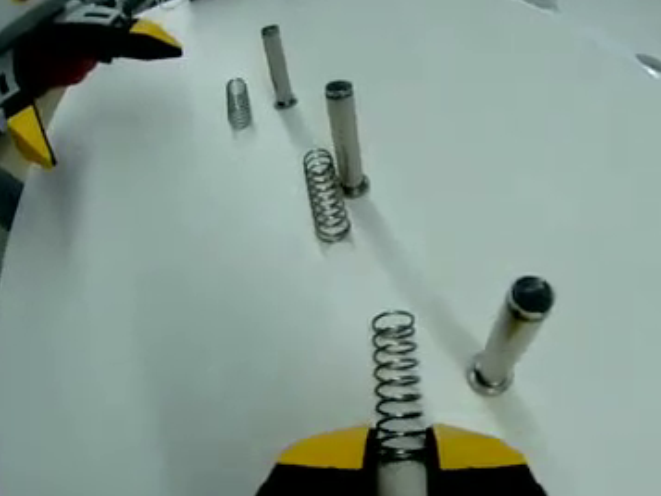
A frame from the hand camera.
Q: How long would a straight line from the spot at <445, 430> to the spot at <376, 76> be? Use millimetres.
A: 241 millimetres
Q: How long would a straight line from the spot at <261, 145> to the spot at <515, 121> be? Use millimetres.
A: 157 millimetres
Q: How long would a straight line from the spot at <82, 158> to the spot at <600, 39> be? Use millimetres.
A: 505 millimetres
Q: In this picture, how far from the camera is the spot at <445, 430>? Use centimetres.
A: 10.4 centimetres
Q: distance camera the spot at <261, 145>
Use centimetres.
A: 23.0 centimetres
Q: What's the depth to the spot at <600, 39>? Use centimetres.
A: 29.1 centimetres
